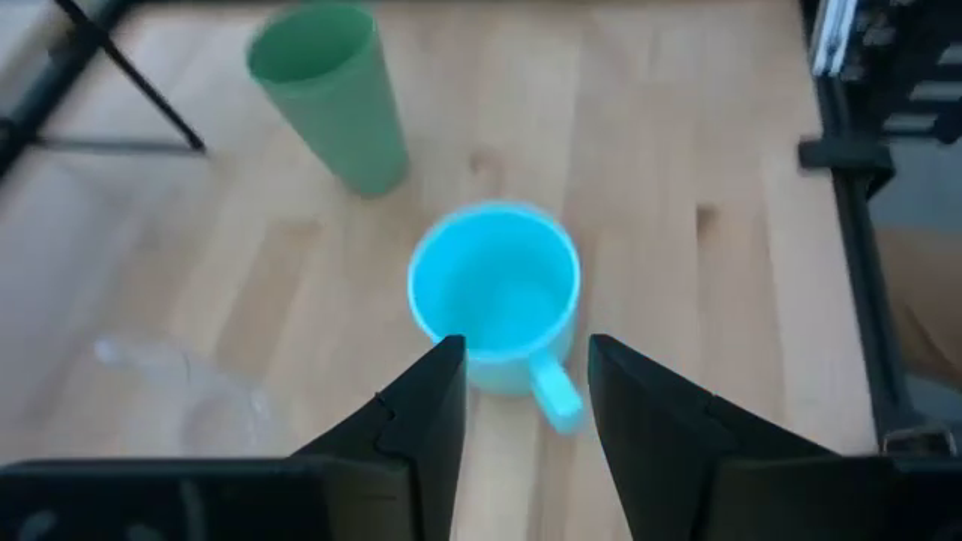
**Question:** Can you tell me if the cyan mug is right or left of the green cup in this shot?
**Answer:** right

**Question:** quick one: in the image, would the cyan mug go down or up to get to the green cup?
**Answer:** up

